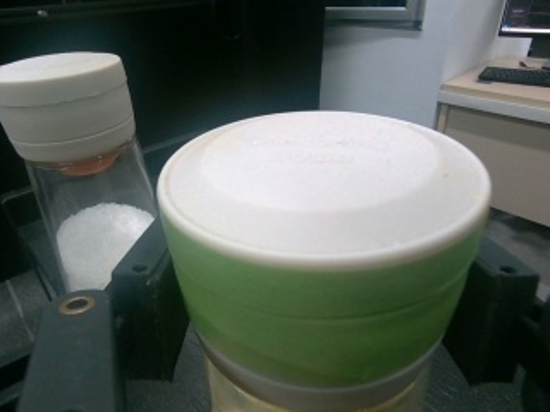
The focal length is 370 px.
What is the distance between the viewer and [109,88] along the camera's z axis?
0.458ft

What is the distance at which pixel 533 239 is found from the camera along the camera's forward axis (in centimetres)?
166.7

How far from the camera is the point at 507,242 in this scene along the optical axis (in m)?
1.649

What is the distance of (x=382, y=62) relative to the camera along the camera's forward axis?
134.9 cm

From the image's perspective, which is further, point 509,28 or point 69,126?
point 509,28

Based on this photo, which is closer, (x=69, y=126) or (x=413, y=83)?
(x=69, y=126)

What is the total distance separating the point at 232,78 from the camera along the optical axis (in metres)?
1.475

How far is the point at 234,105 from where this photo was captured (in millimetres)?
1541

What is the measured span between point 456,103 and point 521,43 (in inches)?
23.96

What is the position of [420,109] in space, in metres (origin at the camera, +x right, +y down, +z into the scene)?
(0.510, -0.341, 1.316)

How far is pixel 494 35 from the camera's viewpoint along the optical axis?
1359mm

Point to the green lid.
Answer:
(320,249)

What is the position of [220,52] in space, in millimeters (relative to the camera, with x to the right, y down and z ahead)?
(-204, -578, 1398)

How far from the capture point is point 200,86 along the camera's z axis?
140.4cm

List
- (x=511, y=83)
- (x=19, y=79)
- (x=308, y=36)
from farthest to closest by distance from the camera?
(x=511, y=83) > (x=308, y=36) > (x=19, y=79)

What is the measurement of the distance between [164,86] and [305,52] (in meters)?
0.517

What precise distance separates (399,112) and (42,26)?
1.178 m

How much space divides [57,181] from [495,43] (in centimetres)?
165.8
